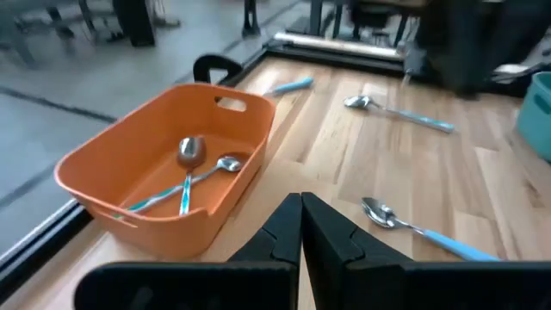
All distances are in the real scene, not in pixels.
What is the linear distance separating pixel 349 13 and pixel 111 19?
14.002ft

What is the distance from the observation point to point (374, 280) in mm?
46

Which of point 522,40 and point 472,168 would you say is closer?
point 522,40

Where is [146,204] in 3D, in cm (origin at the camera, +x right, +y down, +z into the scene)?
(-14.0, 5.1, 29.8)

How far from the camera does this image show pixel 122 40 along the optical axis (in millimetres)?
3306

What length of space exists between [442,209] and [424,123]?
18.4 centimetres

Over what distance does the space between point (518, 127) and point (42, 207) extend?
73.09 inches

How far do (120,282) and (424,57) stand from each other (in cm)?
68.0

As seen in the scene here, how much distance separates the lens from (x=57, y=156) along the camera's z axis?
1696 mm

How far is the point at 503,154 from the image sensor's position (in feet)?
1.282

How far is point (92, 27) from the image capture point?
135.93 inches

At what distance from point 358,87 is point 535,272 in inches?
21.62

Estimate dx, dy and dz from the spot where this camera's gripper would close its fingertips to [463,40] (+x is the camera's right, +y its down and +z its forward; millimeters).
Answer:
(96, -85, 47)

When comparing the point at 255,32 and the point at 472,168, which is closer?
the point at 472,168

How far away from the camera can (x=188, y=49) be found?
310.1cm

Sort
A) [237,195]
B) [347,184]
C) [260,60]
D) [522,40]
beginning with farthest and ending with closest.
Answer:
[260,60] → [347,184] → [237,195] → [522,40]

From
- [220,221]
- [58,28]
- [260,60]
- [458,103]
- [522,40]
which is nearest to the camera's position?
[522,40]

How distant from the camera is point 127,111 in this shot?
2.108 m

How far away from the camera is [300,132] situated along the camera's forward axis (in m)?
0.425

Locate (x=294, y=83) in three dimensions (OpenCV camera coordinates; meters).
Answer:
(0.033, -0.140, 0.532)

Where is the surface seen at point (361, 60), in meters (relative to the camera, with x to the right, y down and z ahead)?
(0.184, -0.213, 0.611)

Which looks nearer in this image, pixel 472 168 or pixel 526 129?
pixel 472 168

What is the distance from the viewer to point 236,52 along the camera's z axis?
3.028m

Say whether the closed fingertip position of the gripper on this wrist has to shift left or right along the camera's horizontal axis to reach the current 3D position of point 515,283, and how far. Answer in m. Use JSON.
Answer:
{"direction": "right", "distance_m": 0.021}

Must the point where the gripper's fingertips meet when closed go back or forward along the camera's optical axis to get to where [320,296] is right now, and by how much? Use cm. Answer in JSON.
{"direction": "back", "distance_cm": 3.2}

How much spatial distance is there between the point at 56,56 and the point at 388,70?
3.547 meters

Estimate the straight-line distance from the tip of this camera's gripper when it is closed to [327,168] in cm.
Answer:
25.9
